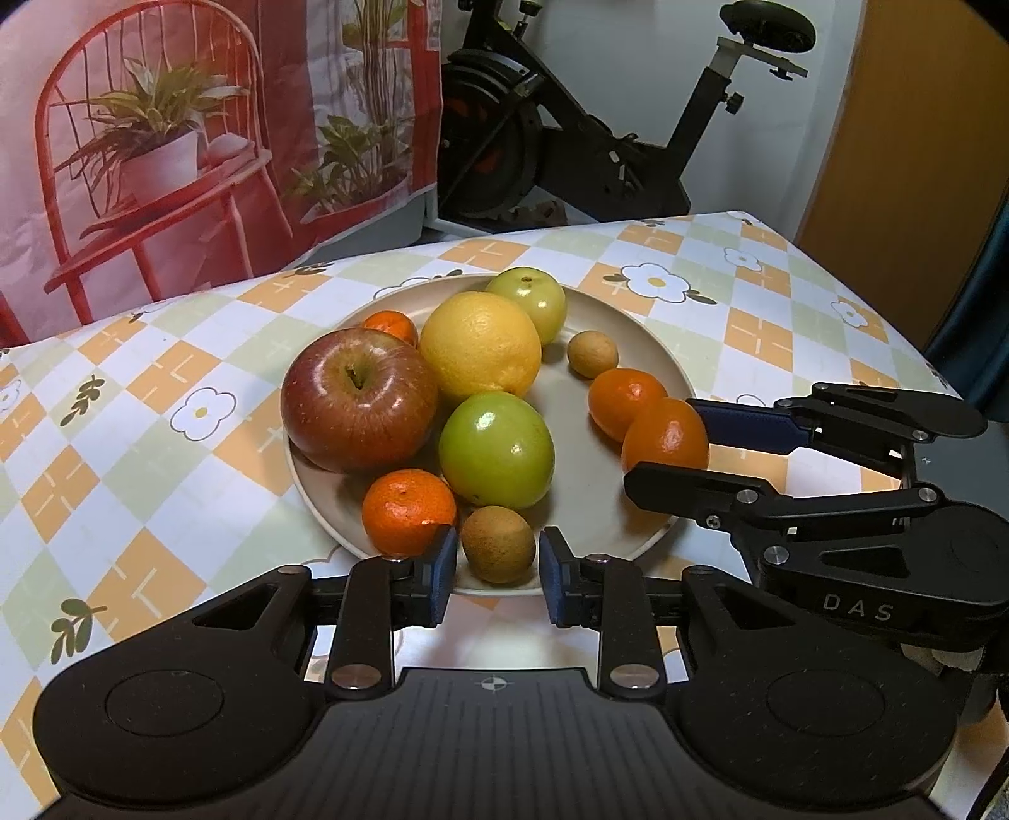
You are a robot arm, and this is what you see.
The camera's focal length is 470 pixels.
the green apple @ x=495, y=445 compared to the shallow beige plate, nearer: the green apple
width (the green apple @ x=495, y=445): 4.5 cm
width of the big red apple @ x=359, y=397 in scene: 6.4 cm
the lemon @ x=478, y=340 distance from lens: 19.8 cm
